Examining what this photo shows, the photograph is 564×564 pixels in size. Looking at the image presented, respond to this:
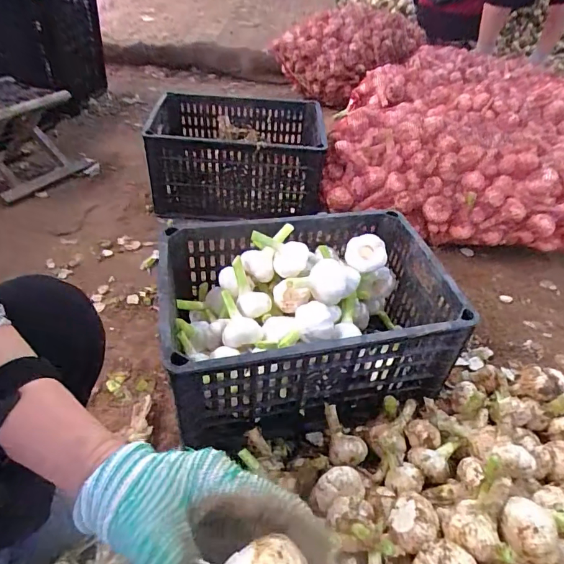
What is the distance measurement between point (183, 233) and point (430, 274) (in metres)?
0.425

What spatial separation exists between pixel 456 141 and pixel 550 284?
443 millimetres

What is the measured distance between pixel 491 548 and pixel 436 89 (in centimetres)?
135.5

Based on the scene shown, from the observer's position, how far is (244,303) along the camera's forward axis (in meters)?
0.699

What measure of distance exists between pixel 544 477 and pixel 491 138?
868 millimetres

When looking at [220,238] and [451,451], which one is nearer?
[451,451]

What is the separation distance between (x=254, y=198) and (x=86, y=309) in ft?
2.753

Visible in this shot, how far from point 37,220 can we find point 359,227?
2.787 feet

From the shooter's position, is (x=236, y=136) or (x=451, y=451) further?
(x=236, y=136)

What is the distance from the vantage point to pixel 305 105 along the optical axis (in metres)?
1.256

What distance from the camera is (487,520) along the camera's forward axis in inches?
18.40

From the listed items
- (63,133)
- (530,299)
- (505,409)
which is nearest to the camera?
(505,409)

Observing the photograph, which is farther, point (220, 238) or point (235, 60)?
point (235, 60)

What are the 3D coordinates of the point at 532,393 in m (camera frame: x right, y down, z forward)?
(0.442, 0.197, 0.745)

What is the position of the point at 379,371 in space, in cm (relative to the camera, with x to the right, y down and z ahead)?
(15.1, 13.9, 65.7)

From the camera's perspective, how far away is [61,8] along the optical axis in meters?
1.546

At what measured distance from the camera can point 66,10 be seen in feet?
5.115

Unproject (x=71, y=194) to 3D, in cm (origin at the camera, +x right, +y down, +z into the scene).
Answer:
(-63.4, -26.4, 127.0)

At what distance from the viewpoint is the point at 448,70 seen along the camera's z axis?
165.4cm

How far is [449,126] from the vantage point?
1.102 m

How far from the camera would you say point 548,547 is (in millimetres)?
433

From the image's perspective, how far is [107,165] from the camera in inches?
54.22

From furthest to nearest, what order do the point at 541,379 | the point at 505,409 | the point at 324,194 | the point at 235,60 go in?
the point at 235,60, the point at 324,194, the point at 541,379, the point at 505,409
